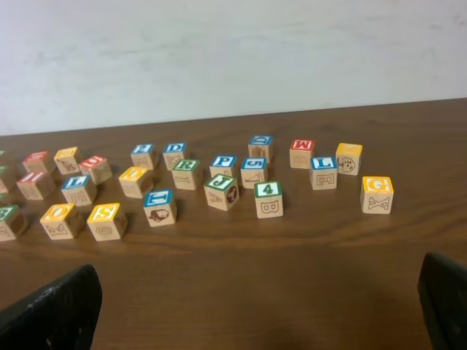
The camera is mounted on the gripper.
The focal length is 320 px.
- remaining stroke from the fingertips to the green-faced cube near (5, 223): 23.4 cm
- tool tip to the wooden block near (377, 189) along axis: 23.2 cm
- fingertip-to-wooden block near (377, 189) lateral offset: right by 13.4 cm
- TCP lateral offset to the green-faced cube near (5, 223): left by 28.9 cm
